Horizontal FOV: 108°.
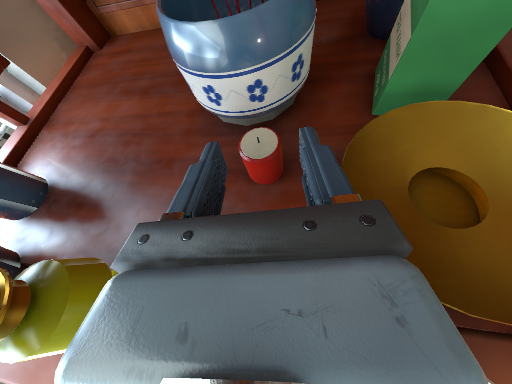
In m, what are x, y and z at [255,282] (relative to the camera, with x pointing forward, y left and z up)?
(0.050, 0.000, -0.024)

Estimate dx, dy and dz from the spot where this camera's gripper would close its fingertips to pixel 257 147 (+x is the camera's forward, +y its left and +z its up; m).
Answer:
(0.026, 0.002, 0.009)

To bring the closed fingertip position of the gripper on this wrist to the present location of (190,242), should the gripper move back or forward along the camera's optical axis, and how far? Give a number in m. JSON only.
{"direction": "back", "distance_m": 0.085}

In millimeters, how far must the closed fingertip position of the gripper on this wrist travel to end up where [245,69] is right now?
79

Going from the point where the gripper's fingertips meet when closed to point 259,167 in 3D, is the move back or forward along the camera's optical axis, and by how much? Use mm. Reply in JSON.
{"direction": "forward", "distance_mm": 30}

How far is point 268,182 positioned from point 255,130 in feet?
0.190

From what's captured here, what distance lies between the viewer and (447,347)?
0.116ft

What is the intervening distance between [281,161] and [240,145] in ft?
0.151

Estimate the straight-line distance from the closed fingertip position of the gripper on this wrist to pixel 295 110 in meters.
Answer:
0.136

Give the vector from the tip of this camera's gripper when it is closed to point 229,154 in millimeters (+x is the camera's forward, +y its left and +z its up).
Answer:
(92, 38, 15)

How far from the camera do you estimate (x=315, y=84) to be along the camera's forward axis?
0.264 m

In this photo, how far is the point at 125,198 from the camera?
0.797 feet

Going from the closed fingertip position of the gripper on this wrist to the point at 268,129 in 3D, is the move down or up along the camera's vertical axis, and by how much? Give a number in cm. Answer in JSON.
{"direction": "up", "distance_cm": 2.8}

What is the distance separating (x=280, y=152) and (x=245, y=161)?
35mm

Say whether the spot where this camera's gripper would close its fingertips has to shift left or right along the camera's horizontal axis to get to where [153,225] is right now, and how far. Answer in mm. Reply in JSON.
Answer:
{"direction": "left", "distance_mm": 45}

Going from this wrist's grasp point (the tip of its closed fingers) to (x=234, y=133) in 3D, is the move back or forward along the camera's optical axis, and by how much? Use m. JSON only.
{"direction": "forward", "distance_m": 0.104}

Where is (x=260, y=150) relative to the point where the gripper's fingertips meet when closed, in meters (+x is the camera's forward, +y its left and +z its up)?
(0.024, -0.001, 0.005)

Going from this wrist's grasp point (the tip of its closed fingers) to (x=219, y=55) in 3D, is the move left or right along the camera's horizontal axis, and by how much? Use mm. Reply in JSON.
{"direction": "left", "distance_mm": 35}

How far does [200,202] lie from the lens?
0.097 metres

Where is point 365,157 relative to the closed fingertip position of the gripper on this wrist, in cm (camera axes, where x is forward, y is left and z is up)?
(1.4, -9.3, -0.3)
